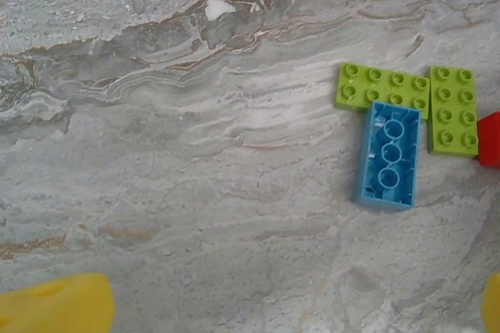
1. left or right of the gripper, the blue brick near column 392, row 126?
right
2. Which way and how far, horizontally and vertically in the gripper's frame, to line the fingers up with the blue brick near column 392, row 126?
right: 6.1 centimeters, down: 2.5 centimeters
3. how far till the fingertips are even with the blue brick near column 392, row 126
16.6 centimeters
